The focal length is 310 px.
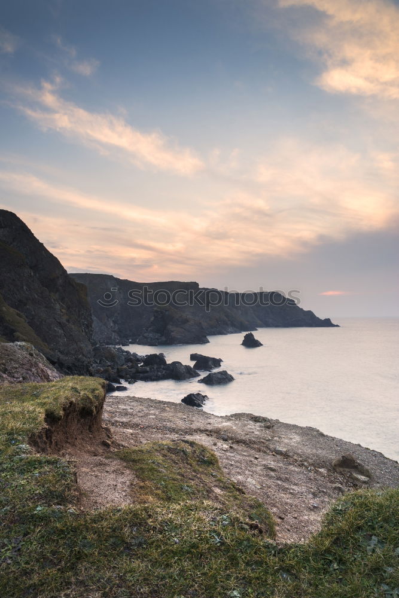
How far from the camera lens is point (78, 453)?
866 centimetres

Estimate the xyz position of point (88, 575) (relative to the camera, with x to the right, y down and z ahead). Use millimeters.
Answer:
(-1535, 3816, 4215)

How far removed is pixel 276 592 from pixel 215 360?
6081cm

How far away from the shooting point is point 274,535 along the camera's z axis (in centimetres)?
642

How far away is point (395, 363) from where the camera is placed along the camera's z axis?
70312 millimetres

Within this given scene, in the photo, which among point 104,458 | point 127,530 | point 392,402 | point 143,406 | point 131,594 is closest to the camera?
point 131,594

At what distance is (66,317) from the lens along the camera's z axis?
53719 millimetres

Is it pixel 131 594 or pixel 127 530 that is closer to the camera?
pixel 131 594

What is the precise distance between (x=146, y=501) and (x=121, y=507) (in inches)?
31.6

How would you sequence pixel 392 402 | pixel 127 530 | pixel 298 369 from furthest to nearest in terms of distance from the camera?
pixel 298 369, pixel 392 402, pixel 127 530

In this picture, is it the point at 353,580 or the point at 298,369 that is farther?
the point at 298,369

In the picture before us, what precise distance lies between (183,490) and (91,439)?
4145 millimetres

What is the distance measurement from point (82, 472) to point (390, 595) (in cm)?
634

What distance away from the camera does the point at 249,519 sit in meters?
6.20

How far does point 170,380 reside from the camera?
4884 centimetres

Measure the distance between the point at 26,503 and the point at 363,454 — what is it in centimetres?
2101

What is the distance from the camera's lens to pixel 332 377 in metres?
54.2

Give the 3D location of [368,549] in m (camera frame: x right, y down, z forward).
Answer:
(2.57, 3.81, 4.64)

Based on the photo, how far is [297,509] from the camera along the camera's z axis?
9555 mm

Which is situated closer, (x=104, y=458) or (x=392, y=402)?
(x=104, y=458)

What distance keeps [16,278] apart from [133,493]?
51.2 meters

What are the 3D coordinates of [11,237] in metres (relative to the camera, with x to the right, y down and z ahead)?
(-32.95, -10.72, 53.44)

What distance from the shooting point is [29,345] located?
65.6ft
